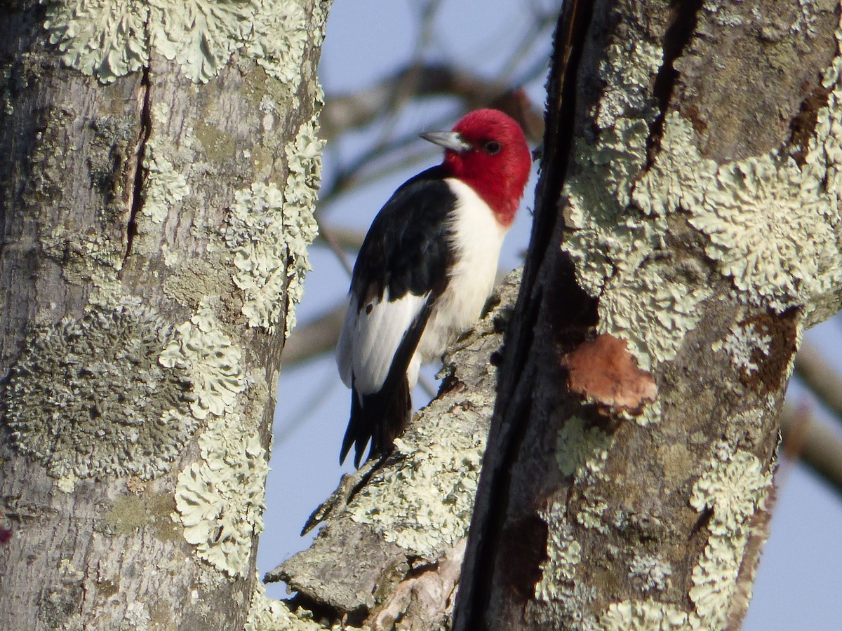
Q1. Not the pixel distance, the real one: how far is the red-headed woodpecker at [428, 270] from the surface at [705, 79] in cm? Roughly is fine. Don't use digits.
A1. forty centimetres

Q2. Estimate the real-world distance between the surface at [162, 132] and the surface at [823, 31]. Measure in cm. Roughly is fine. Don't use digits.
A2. nineteen centimetres

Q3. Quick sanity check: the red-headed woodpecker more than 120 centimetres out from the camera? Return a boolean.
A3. false

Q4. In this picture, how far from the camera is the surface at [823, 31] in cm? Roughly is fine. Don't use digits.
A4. thirty-seven centimetres

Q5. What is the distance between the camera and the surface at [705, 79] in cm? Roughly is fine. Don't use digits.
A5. thirty-seven centimetres

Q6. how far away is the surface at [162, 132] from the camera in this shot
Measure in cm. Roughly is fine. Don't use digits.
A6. forty-three centimetres

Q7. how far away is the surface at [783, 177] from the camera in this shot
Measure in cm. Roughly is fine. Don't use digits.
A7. thirty-seven centimetres

